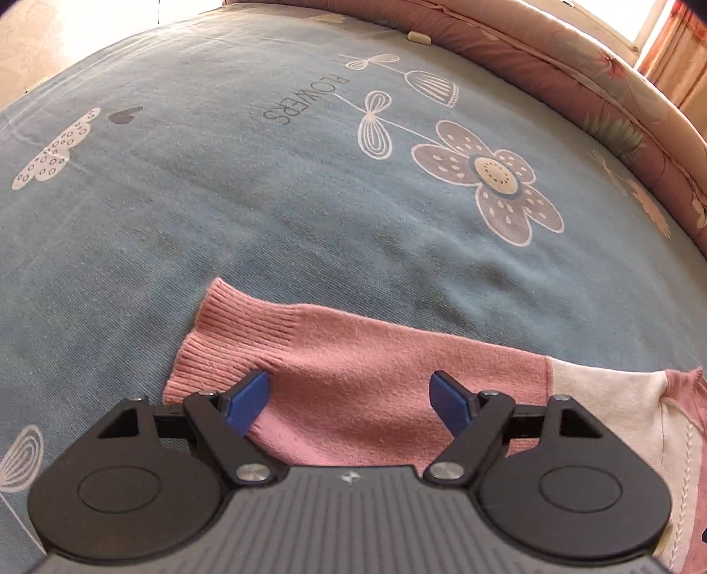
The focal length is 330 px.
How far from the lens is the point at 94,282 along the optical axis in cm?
16.1

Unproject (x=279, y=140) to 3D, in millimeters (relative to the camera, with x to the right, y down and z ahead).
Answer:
(-60, -134, 251)

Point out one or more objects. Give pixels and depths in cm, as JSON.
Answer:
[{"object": "pink ribbed cuff", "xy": [212, 336], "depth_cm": 16.0}]

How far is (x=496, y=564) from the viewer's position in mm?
34

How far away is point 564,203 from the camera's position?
1.028ft

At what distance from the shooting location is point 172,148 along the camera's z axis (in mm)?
227

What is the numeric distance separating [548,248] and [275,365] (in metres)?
0.255

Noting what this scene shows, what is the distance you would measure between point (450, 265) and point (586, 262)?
177mm

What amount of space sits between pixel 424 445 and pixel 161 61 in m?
0.535

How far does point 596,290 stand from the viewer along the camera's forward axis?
0.254 meters

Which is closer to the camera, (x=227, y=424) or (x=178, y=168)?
(x=227, y=424)

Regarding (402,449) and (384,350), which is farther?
(384,350)

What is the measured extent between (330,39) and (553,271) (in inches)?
19.25

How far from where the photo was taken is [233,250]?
191 mm

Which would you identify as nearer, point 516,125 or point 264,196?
point 264,196

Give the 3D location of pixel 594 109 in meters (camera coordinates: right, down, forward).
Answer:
(0.526, -0.407, 0.471)

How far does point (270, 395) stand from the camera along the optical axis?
0.156 metres

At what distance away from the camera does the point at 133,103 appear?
10.06 inches
